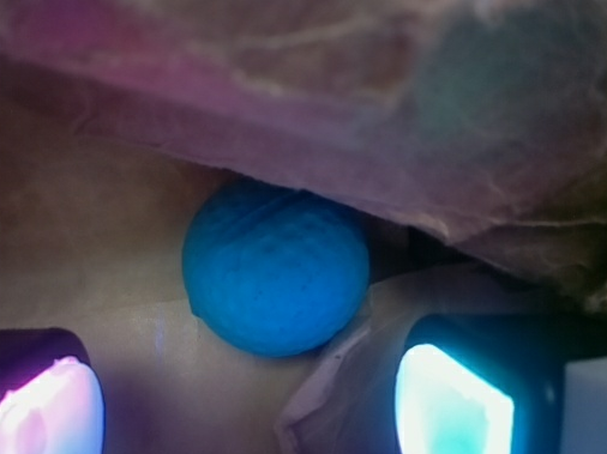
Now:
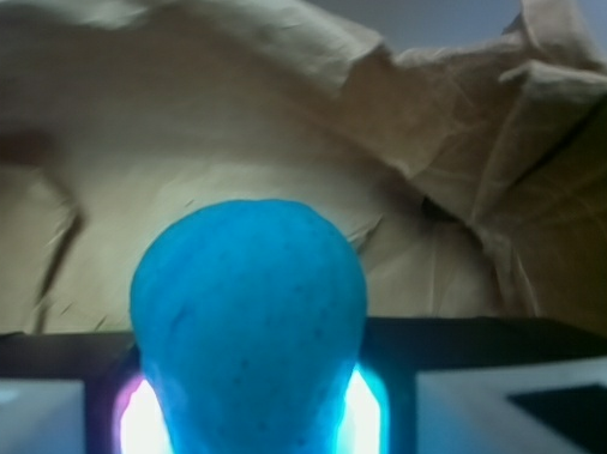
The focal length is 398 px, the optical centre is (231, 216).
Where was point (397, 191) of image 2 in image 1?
[368, 240]
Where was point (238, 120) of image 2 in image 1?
[109, 201]
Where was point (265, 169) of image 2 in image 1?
[172, 262]
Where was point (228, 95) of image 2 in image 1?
[81, 167]
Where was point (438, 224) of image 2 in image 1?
[438, 272]
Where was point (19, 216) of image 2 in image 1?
out of view
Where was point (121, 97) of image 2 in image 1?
out of view
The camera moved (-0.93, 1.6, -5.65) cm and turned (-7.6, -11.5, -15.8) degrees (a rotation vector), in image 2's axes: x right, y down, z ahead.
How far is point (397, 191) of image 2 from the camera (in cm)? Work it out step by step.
Same point in image 1: (368, 240)
Lens distortion: small
Without the rotation = (368, 240) rotated by (7.6, 11.5, 15.8) degrees = (458, 239)
Parallax in x = 458 - 397 = 61 px
Pixels from centre = 458 - 231 = 227 px
Depth = (focal length × move right - pixels from centre × move ahead) / parallax = (398 × (-0.93) - 227 × (-5.65)) / 61 = (-370.14 - (-1282.55)) / 61 = 912.41 / 61 = 15.0 cm
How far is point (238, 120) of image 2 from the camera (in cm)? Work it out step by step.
Same point in image 1: (109, 201)
Lens distortion: small
Without the rotation = (109, 201) rotated by (7.6, 11.5, 15.8) degrees = (206, 128)
Parallax in x = 206 - 238 = -32 px
Pixels from centre = 206 - 231 = -25 px
Depth = (focal length × move right - pixels from centre × move ahead) / parallax = (398 × (-0.93) - (-25) × (-5.65)) / (-32) = (-370.14 - 141.25) / (-32) = -511.39 / (-32) = 16.0 cm
